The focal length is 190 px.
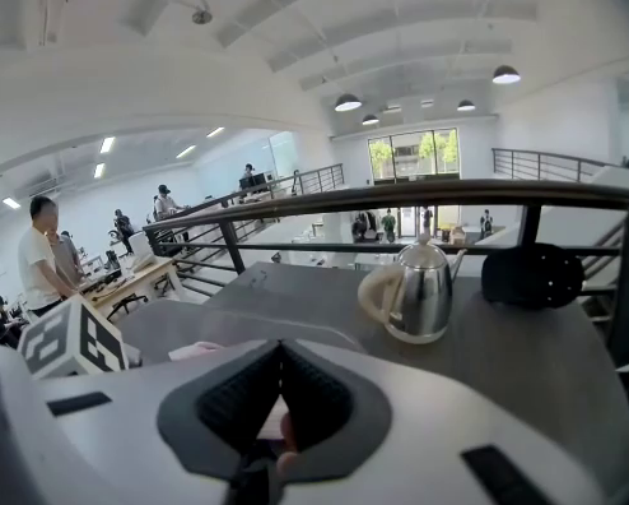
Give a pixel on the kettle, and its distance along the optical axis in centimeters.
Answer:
(420, 290), 36.7 centimeters

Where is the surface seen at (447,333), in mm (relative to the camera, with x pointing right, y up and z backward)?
(309, -184, -392)

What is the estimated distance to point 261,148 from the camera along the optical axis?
193.26 inches

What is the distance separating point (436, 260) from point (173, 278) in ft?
5.12

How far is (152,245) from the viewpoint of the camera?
162.4 cm

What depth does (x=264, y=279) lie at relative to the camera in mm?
747

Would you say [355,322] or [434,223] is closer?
[355,322]

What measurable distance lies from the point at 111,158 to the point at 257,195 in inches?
178.24

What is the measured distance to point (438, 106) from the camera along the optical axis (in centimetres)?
463.9

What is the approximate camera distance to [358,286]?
2.085ft

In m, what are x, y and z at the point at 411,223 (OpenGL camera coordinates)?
(4.013, 1.135, -7.605)

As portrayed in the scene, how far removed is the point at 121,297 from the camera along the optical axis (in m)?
0.86

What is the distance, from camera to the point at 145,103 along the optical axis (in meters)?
1.39

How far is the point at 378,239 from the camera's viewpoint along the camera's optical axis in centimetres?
779.7

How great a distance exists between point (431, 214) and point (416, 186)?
762.5cm

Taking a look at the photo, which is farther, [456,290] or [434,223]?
[434,223]

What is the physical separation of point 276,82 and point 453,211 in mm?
7255

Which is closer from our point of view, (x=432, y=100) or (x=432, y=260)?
(x=432, y=260)
